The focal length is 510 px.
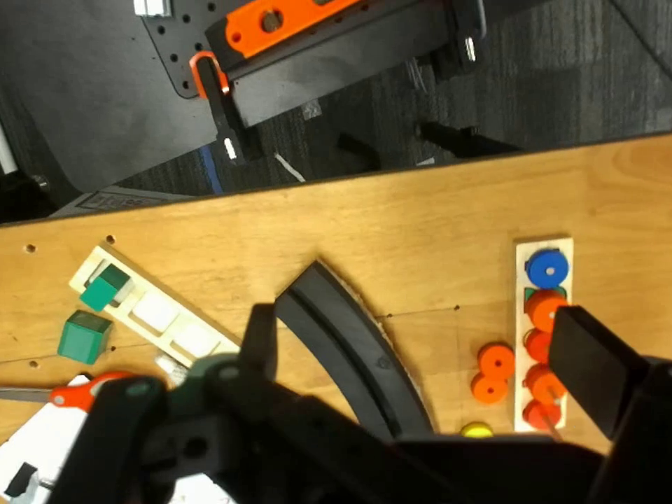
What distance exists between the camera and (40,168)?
50.07 inches

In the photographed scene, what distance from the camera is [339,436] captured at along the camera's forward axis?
0.088 m

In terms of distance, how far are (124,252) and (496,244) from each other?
0.363 meters

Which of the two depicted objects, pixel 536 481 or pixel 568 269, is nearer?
pixel 536 481

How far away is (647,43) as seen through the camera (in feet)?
4.009

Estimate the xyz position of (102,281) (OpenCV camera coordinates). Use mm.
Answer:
(-227, 29, 493)

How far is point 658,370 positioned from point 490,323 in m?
0.421

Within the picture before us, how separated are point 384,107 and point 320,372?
863mm

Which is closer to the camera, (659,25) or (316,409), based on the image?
(316,409)

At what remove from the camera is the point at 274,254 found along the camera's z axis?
0.503 m

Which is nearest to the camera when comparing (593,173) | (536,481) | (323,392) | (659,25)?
(536,481)

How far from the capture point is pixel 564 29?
1.206 metres

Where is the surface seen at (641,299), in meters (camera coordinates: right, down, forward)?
(0.305, 0.047, 0.524)

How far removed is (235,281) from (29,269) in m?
0.207

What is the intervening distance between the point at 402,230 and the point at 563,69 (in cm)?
96.8

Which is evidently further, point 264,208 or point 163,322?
point 163,322

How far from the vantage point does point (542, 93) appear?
125.0cm

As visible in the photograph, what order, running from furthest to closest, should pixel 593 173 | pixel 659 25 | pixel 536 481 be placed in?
pixel 659 25
pixel 593 173
pixel 536 481

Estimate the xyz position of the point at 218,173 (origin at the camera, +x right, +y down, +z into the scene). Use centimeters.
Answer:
(-29.8, -19.9, 128.8)

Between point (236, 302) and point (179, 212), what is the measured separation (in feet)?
0.351

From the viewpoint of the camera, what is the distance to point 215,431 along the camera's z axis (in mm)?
110

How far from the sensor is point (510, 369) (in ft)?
1.740

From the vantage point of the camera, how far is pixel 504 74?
1234 mm
